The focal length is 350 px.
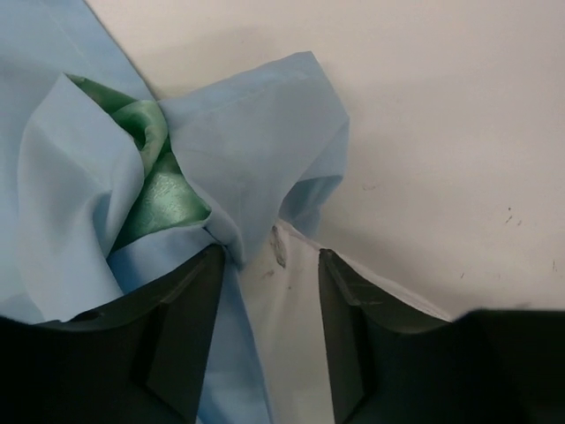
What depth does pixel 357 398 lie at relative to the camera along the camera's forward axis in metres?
0.07

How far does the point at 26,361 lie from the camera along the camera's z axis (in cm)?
4.2

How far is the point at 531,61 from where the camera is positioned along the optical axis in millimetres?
356

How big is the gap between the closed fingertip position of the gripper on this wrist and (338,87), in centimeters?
23.7

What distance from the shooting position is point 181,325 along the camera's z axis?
91 mm

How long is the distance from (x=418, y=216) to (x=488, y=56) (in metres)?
0.18

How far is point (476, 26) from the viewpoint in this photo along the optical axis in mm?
342

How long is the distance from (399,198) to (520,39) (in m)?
0.20

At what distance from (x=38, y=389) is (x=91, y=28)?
331 millimetres

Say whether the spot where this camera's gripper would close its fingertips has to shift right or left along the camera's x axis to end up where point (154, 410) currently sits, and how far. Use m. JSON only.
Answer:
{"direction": "left", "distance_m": 0.023}

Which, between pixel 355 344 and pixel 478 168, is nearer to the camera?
pixel 355 344

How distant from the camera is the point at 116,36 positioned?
29.7 cm

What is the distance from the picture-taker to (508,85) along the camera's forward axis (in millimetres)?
356

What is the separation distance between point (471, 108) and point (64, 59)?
38.5cm

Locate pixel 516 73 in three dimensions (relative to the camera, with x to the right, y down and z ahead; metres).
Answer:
(0.243, -0.147, 0.356)

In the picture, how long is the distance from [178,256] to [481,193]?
334 mm

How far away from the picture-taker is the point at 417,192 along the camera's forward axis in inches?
14.08

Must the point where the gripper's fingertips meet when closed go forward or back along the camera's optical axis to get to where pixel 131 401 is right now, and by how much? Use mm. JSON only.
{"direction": "back", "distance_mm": 82}

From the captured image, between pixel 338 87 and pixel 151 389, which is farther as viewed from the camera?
pixel 338 87

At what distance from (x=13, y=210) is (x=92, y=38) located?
0.16 metres

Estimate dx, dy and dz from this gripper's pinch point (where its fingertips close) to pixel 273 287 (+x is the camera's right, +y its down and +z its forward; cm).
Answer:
(-0.3, 5.1, 17.4)

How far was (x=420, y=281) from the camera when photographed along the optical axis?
0.37 metres

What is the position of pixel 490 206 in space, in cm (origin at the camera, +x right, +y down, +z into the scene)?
(22.5, -1.0, 37.3)

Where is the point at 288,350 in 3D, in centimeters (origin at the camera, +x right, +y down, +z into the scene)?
(0.6, 13.4, 34.3)

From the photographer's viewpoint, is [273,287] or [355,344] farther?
[273,287]
